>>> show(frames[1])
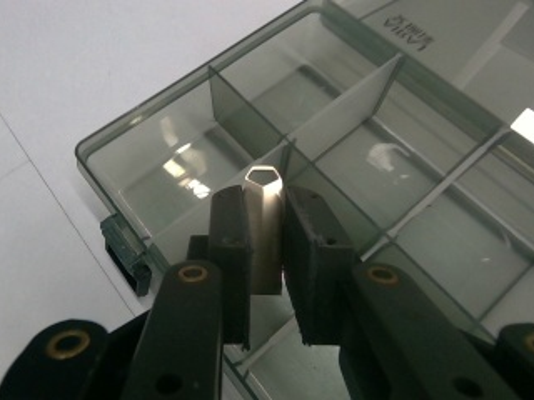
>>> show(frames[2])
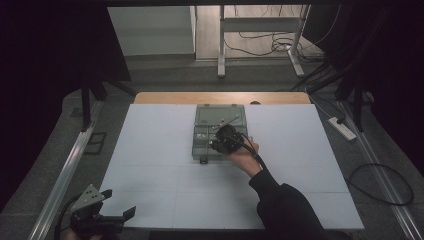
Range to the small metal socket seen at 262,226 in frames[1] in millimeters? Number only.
92
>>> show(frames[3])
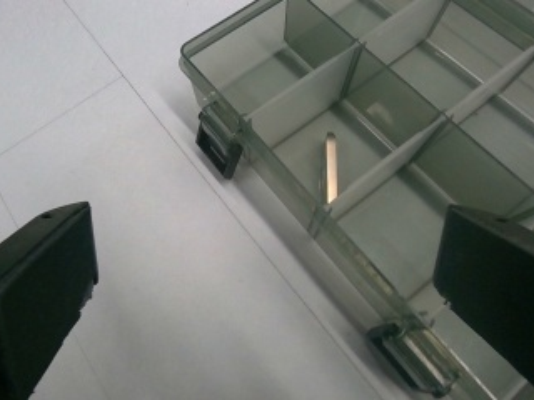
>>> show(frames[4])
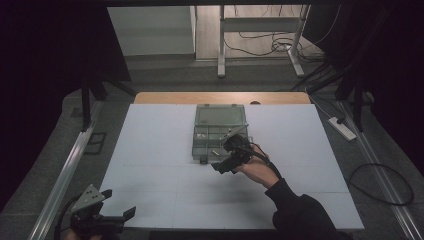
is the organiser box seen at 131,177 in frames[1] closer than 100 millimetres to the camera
No.
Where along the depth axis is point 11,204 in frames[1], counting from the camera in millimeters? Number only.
161
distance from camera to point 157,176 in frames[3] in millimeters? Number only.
184
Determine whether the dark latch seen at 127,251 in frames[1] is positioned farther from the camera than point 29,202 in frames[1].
No.
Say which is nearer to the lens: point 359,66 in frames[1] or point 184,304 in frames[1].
point 184,304 in frames[1]
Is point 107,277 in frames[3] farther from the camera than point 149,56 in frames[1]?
No.
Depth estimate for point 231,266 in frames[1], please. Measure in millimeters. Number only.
74
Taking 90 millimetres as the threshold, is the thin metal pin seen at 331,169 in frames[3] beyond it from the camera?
Yes.
